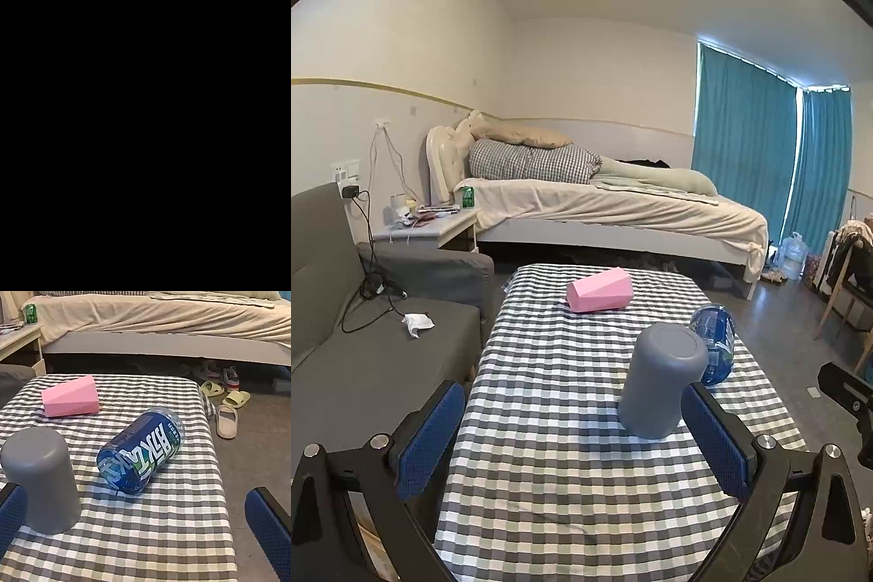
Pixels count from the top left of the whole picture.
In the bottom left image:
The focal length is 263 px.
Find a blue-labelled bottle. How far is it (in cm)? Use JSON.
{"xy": [140, 451], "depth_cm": 28.6}
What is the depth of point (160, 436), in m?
0.314
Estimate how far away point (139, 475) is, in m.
0.276
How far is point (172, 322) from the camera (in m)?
1.439
